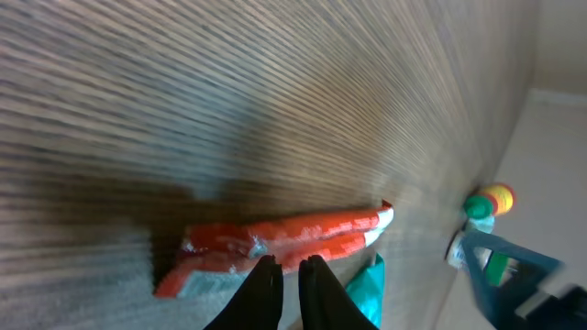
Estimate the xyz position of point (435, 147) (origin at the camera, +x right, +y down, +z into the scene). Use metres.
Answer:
(0.130, -0.017, 0.273)

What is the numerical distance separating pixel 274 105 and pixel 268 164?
0.023 metres

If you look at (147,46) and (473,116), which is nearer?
(147,46)

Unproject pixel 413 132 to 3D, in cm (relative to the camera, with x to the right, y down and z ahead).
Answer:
(8.9, -2.5, 22.1)

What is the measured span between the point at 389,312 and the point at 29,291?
1.134ft

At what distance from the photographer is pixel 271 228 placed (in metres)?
0.112

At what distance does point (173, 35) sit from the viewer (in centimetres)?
7.7

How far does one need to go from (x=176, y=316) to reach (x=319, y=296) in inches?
2.64

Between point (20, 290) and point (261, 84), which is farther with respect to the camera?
point (261, 84)

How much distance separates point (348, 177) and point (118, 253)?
11.9cm

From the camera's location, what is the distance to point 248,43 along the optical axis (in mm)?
94

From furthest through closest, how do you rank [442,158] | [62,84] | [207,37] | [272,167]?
[442,158] → [272,167] → [207,37] → [62,84]

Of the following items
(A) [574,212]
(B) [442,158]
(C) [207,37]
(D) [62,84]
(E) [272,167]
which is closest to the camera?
(D) [62,84]

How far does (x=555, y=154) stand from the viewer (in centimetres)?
69.0

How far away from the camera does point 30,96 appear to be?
0.060 meters

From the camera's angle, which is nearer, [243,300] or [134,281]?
[243,300]

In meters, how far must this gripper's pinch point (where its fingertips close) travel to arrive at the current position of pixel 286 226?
0.026

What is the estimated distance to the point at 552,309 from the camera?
0.701 feet

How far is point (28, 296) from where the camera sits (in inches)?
2.78

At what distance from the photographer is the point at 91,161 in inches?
2.82

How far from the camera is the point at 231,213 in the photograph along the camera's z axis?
0.363ft

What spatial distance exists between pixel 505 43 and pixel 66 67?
1.459 ft

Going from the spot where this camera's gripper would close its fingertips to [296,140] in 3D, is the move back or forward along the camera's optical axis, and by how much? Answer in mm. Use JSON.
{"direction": "forward", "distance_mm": 30}

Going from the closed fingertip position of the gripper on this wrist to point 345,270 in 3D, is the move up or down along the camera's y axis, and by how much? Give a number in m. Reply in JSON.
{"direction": "down", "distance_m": 0.039}

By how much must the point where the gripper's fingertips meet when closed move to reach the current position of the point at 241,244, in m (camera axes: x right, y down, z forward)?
(-0.016, -0.008, 0.004)

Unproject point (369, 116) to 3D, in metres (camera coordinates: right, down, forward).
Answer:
(0.042, -0.027, 0.165)

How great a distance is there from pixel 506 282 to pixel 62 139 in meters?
0.280
